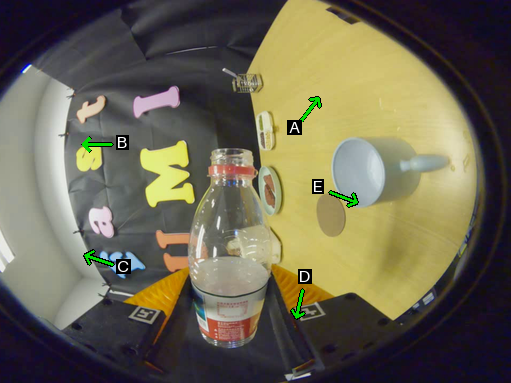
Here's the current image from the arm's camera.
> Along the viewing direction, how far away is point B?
67.2 cm.
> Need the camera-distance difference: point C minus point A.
51.0 cm.
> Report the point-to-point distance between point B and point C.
103.8 cm.
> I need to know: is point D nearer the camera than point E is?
Yep.
